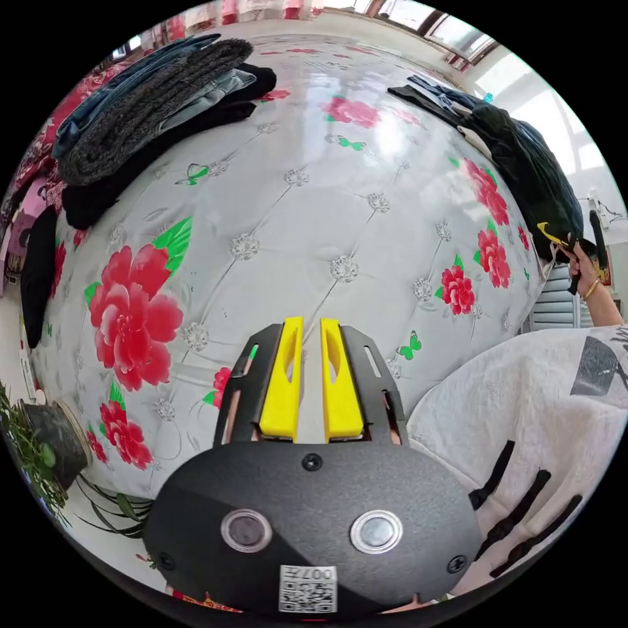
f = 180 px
Input: Report the depth value at pixel column 375, row 271. Give it in mm.
Output: 227
Input: Report the depth value at pixel column 449, row 298. Give it in mm.
Output: 243
Input: Report the depth value at pixel column 437, row 224. Give it in mm.
Output: 245
